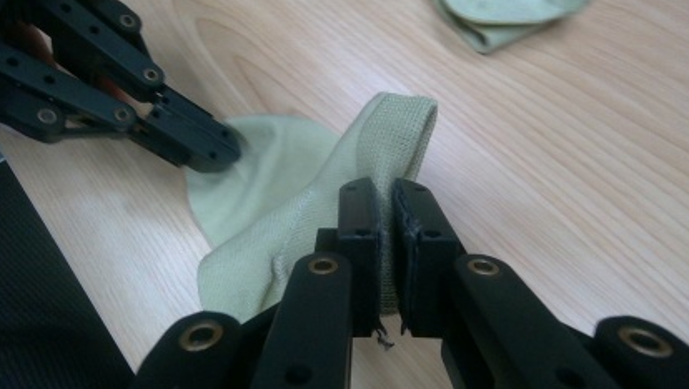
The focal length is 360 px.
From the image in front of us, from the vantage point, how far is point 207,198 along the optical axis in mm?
170

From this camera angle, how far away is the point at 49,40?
0.503ft

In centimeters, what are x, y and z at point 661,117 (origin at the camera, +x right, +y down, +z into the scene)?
(15.9, -3.9, 17.9)

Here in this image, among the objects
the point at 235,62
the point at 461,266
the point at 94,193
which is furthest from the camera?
the point at 235,62

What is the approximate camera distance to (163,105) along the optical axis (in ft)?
0.483

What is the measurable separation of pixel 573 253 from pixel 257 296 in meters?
0.135

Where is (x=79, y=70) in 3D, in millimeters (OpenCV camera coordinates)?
(-111, -52, 150)

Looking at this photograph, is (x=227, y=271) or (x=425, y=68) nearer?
(x=227, y=271)

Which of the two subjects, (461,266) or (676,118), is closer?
(461,266)

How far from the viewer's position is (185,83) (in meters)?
0.198

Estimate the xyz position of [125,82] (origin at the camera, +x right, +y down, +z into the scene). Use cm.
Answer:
(-8.9, -4.6, 14.6)

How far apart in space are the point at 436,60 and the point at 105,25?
0.154 meters

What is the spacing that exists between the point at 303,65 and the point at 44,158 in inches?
5.60

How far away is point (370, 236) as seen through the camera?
2.91 inches

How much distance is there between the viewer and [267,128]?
179 mm

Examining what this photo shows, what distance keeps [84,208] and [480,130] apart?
0.647 ft

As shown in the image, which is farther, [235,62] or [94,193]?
[235,62]

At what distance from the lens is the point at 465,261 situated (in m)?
0.072

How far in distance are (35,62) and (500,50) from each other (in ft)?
0.681

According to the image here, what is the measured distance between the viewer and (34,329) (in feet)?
0.507

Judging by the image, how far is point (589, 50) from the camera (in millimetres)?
196

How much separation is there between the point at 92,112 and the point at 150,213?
0.187 feet

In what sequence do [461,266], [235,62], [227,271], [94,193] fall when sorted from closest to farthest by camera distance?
[461,266], [227,271], [94,193], [235,62]
